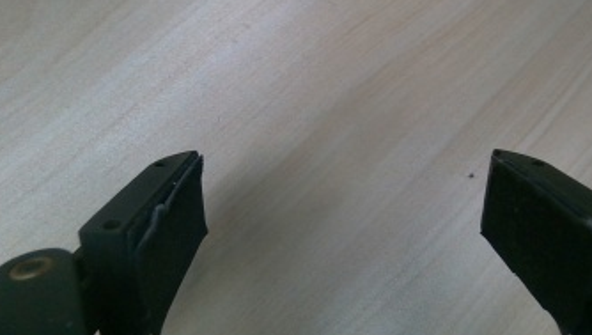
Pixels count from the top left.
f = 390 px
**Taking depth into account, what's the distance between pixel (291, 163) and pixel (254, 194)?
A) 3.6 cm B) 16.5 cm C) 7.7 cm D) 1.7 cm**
D

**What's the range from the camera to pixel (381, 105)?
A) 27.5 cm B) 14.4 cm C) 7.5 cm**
B

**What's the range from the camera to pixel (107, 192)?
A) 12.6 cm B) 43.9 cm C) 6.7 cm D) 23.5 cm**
A

